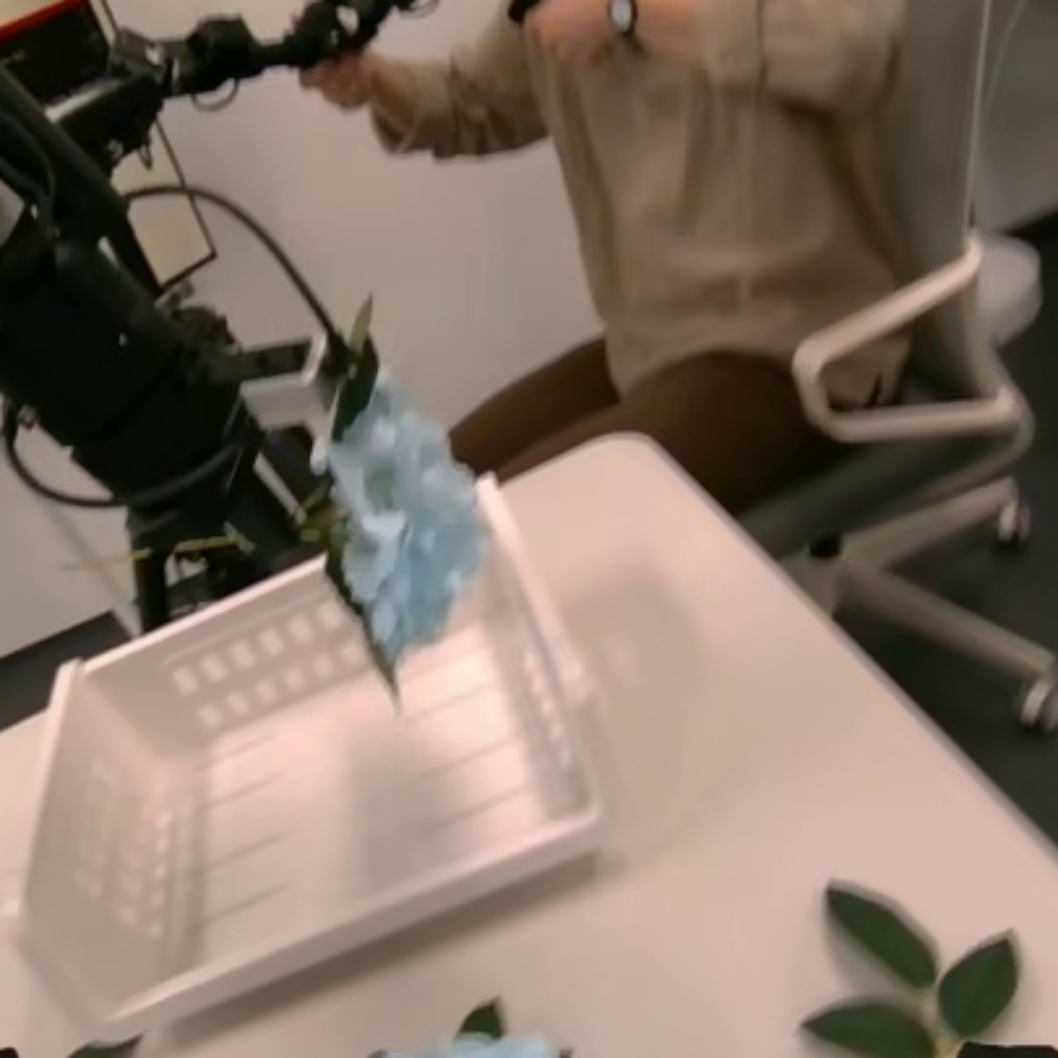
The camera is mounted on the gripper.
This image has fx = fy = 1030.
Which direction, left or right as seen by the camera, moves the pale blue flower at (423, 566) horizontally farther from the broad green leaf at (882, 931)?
left
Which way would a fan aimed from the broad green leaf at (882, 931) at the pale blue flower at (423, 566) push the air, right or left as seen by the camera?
left
